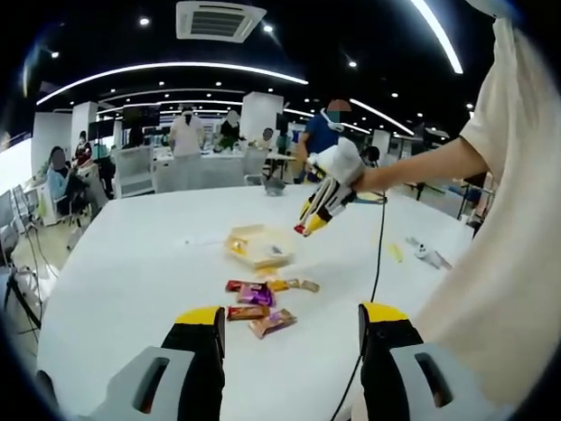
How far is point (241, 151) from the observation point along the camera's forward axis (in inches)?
121.31

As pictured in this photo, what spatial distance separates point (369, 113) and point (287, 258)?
20.481 ft

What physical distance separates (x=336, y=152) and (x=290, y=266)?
1.067 ft

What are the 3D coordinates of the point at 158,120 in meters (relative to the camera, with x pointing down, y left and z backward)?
(-1.337, 1.807, -2.186)

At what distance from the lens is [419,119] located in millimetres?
4288

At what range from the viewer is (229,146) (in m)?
3.135

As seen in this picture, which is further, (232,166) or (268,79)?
(268,79)

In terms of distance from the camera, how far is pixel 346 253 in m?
0.593

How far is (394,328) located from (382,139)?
258.79 inches

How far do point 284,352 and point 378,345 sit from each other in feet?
0.910

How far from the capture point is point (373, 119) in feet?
16.888

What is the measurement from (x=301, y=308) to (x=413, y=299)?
1.031ft

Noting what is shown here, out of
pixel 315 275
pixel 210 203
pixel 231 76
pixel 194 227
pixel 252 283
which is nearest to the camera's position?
pixel 252 283

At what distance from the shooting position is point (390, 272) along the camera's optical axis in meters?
0.500

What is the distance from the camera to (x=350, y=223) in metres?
0.831

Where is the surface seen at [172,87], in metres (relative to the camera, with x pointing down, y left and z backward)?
(-3.594, 3.146, -4.066)

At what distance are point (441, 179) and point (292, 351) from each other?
0.414m

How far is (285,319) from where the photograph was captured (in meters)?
0.322

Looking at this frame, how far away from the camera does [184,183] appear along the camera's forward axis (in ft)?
7.722

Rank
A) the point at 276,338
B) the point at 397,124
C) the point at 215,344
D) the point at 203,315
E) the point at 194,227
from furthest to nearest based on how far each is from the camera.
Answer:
the point at 397,124, the point at 194,227, the point at 276,338, the point at 203,315, the point at 215,344

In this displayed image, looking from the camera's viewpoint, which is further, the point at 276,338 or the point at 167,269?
the point at 167,269

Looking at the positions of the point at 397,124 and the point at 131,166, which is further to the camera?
the point at 397,124

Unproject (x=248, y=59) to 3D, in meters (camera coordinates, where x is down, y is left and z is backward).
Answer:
(-3.243, 0.710, -3.126)
